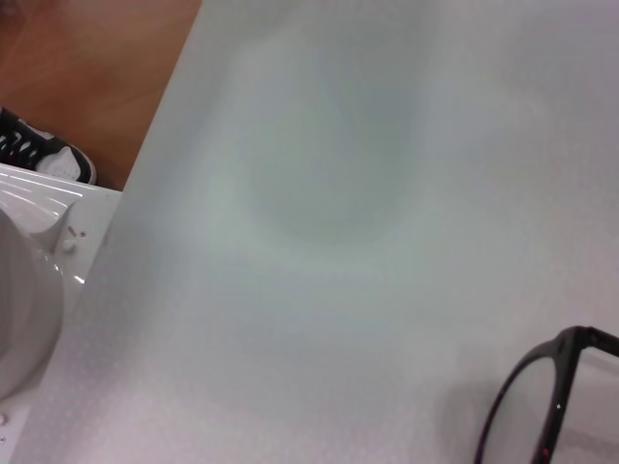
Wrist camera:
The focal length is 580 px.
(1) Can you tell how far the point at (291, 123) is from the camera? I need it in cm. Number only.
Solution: 27
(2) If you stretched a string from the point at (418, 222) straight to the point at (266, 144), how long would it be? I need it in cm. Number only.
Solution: 8
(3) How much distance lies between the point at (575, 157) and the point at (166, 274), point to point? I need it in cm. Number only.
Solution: 18
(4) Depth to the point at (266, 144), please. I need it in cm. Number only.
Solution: 26
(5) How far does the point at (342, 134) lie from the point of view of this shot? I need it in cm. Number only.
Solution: 26
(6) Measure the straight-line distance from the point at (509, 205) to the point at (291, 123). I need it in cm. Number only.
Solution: 10
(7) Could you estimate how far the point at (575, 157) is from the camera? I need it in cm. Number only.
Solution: 25
